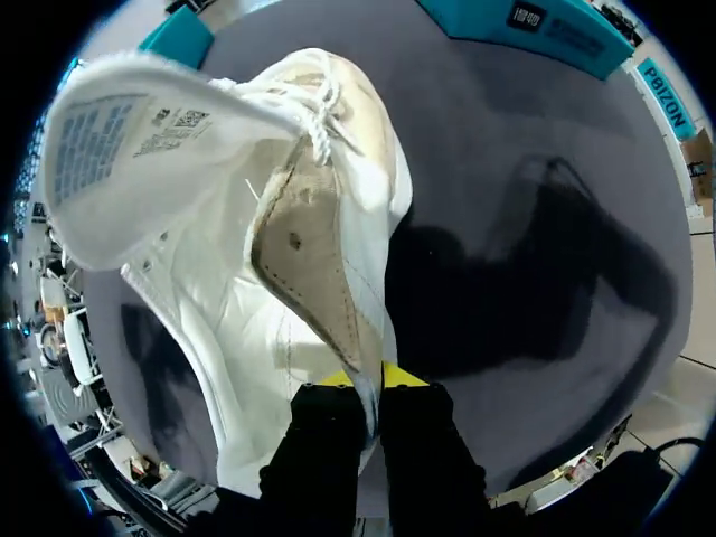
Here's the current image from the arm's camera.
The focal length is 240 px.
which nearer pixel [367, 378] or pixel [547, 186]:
pixel [367, 378]
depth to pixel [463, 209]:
18.8 centimeters
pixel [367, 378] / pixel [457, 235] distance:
14.8 centimeters
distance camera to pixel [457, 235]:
19.0 centimeters
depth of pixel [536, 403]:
18.5 centimeters
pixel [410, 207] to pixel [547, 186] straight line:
15.1 centimeters
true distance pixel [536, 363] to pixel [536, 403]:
5.4 centimeters
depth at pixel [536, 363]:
18.5 centimeters
